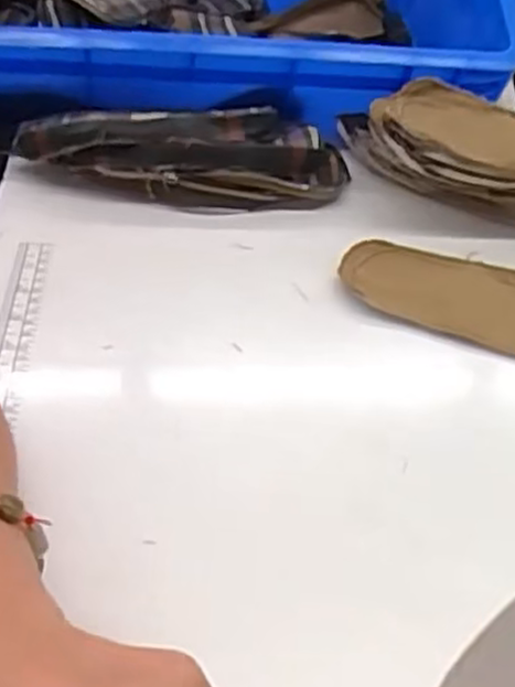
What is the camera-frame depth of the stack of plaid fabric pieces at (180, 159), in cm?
57.4
